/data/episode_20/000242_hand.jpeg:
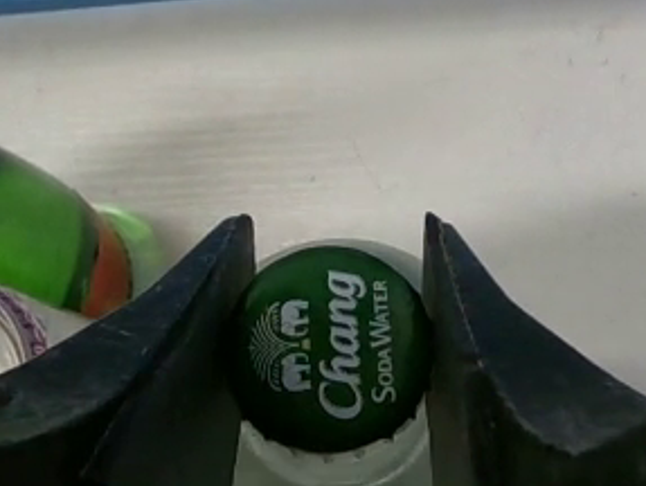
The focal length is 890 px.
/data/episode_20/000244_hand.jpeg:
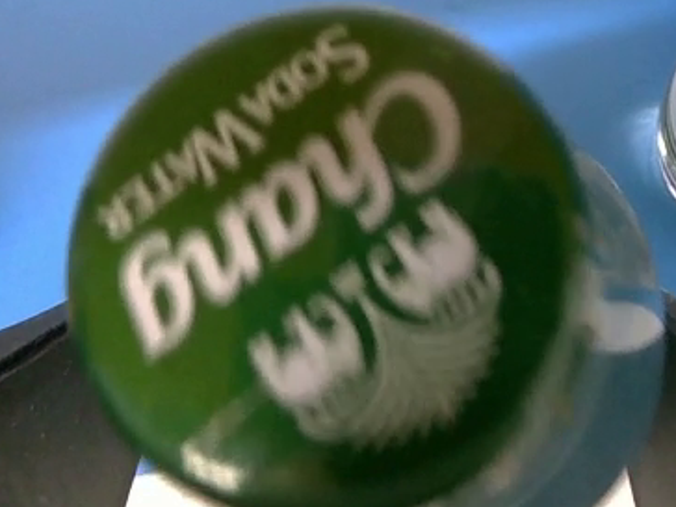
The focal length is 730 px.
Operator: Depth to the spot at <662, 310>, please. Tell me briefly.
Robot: Estimated at 10.9 centimetres.
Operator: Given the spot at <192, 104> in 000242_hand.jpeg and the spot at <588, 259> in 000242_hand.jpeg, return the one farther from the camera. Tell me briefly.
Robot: Probably the spot at <192, 104> in 000242_hand.jpeg.
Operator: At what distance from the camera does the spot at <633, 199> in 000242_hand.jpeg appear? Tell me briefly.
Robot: 27.6 centimetres or so.
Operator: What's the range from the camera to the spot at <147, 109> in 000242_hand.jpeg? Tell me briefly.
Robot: 32.5 centimetres.
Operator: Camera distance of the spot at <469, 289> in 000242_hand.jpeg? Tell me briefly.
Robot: 10.9 centimetres, roughly.
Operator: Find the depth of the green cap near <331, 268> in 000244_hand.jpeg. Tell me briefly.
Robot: It's 6.2 centimetres away.
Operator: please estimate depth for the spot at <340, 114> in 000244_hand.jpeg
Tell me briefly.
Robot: Around 6.5 centimetres.
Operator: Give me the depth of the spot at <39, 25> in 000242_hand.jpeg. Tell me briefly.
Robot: The spot at <39, 25> in 000242_hand.jpeg sits about 34.6 centimetres away.
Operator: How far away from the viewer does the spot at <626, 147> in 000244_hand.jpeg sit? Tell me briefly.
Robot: About 19.6 centimetres.
